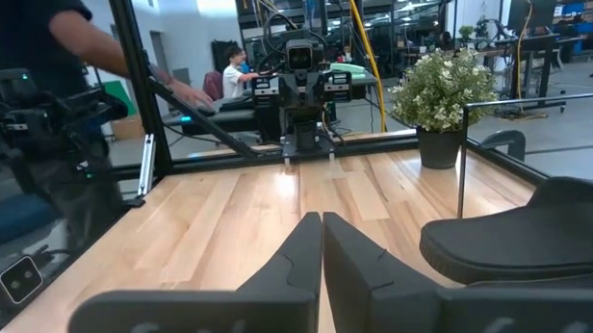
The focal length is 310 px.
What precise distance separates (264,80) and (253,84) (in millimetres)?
21

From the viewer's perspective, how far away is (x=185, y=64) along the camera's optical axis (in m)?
5.03

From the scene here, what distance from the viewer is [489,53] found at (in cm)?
452.0

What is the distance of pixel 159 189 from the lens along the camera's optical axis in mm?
696

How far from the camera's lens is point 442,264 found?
258 mm

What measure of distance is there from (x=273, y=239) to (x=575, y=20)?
608.9cm

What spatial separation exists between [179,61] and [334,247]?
218.36 inches

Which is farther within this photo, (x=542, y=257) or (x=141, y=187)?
(x=141, y=187)

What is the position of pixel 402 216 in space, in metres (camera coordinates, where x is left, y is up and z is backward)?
(-0.162, -0.075, -0.472)

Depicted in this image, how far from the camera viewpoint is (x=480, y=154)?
0.66 meters

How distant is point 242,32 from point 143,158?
4865 millimetres

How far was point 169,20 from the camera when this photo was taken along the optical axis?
4864mm

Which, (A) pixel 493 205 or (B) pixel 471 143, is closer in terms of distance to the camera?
(A) pixel 493 205

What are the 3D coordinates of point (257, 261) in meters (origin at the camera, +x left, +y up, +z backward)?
(0.051, -0.124, -0.404)

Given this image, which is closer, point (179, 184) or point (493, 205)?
point (493, 205)

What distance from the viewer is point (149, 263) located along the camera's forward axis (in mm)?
426

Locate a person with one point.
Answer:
[47, 86]

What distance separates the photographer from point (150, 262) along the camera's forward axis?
1.396 ft
